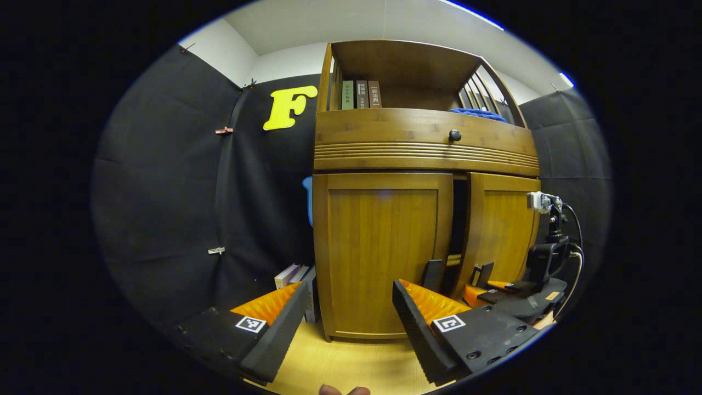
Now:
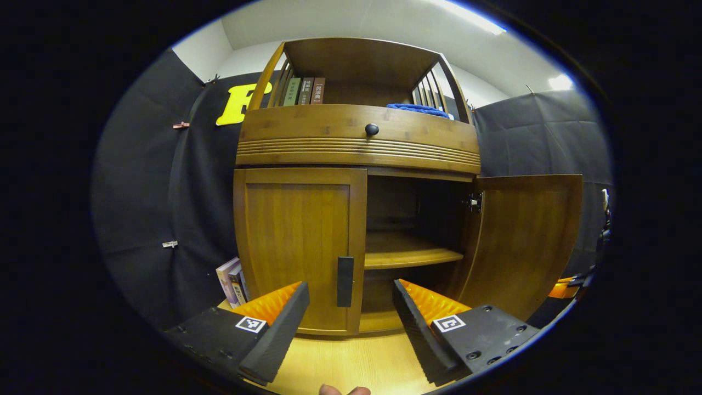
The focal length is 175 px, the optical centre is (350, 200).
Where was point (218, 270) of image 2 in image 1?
[277, 278]
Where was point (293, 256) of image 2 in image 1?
[378, 263]
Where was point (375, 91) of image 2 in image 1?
[425, 93]
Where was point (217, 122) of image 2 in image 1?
[264, 126]
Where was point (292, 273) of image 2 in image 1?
[373, 280]
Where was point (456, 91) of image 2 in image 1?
[507, 96]
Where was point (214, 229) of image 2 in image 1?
[267, 235]
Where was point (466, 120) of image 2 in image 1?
[522, 125]
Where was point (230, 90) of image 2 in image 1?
[273, 94]
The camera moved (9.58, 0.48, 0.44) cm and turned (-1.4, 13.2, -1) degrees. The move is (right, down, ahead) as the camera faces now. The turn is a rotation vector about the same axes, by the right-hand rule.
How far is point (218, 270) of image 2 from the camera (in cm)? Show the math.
Same point in image 1: (277, 278)
Lens distortion: too large to triangulate
Estimated depth ~ 43.6 cm
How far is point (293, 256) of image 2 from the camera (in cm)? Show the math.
Same point in image 1: (378, 263)
Lens distortion: too large to triangulate
Estimated depth ~ 34.2 cm
